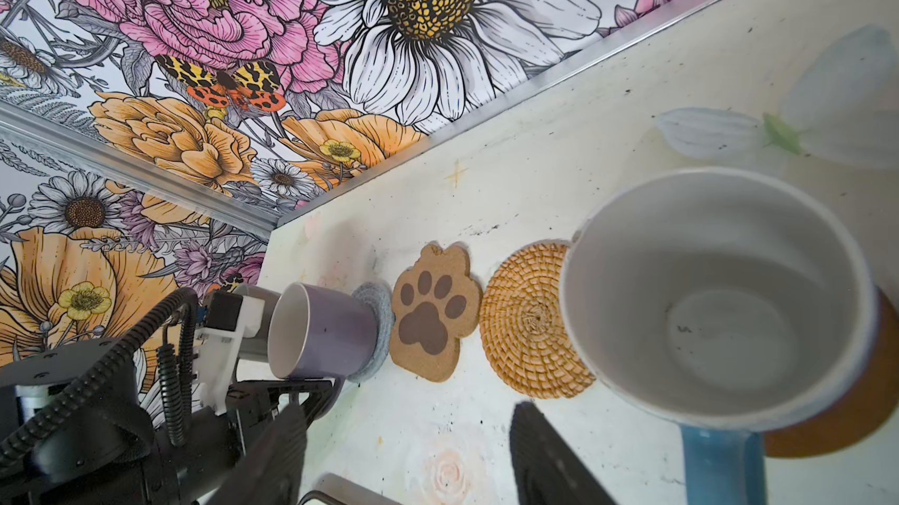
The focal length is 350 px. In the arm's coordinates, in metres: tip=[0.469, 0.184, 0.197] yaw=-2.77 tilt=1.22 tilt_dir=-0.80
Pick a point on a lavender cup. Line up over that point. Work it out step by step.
Lavender cup: at (321, 328)
Going straight down, the gripper lands at: (636, 443)
Offset right in the picture ≈ -0.218 m
Offset up in the picture ≈ 0.094 m
Picture right, in the arm's axes = (cos(yaw), sin(yaw)) = (cos(-2.77), sin(-2.77)) = (-0.932, -0.363)
Picture up, in the arm's axes = (-sin(yaw), cos(yaw)) = (0.363, -0.932)
Move = offset right × picture right + offset up × picture up = -0.218 × (-0.932, -0.363) + 0.094 × (0.363, -0.932) = (0.237, -0.008) m
Target = tip + move = (0.469, 0.184) + (0.237, -0.008) = (0.706, 0.176) m
Distance to move = √(0.237² + (-0.008)²) = 0.237 m
Already lined up (within 0.02 m)? 0.237 ≥ 0.02, so no
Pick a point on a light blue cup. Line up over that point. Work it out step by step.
Light blue cup: at (715, 290)
Going straight down, the gripper lands at: (636, 443)
Offset right in the picture ≈ 0.065 m
Offset up in the picture ≈ 0.062 m
Picture right, in the arm's axes = (cos(yaw), sin(yaw)) = (cos(-2.77), sin(-2.77)) = (-0.932, -0.363)
Picture up, in the arm's axes = (-sin(yaw), cos(yaw)) = (0.363, -0.932)
Move = offset right × picture right + offset up × picture up = 0.065 × (-0.932, -0.363) + 0.062 × (0.363, -0.932) = (-0.038, -0.081) m
Target = tip + move = (0.469, 0.184) + (-0.038, -0.081) = (0.431, 0.103) m
Distance to move = √((-0.038)² + (-0.081)²) = 0.089 m
Already lined up (within 0.02 m)? 0.089 ≥ 0.02, so no
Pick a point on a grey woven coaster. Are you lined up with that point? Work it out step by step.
Grey woven coaster: at (379, 318)
Going straight down, the gripper lands at: (636, 443)
Offset right in the picture ≈ -0.225 m
Offset up in the picture ≈ 0.122 m
Picture right, in the arm's axes = (cos(yaw), sin(yaw)) = (cos(-2.77), sin(-2.77)) = (-0.932, -0.363)
Picture up, in the arm's axes = (-sin(yaw), cos(yaw)) = (0.363, -0.932)
Move = offset right × picture right + offset up × picture up = -0.225 × (-0.932, -0.363) + 0.122 × (0.363, -0.932) = (0.254, -0.032) m
Target = tip + move = (0.469, 0.184) + (0.254, -0.032) = (0.723, 0.152) m
Distance to move = √(0.254² + (-0.032)²) = 0.256 m
Lined up (within 0.02 m)? 0.256 ≥ 0.02, so no
